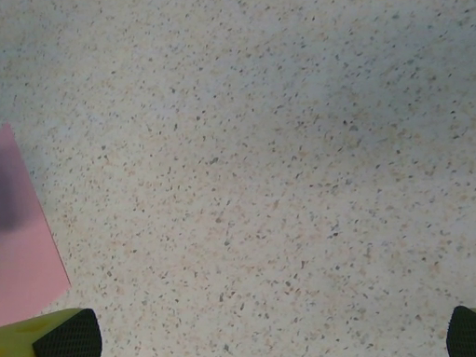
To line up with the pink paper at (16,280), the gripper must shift left.
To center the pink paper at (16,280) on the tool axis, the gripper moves 22 centimetres to the left and 14 centimetres down.
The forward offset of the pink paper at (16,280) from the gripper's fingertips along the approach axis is 18 centimetres.
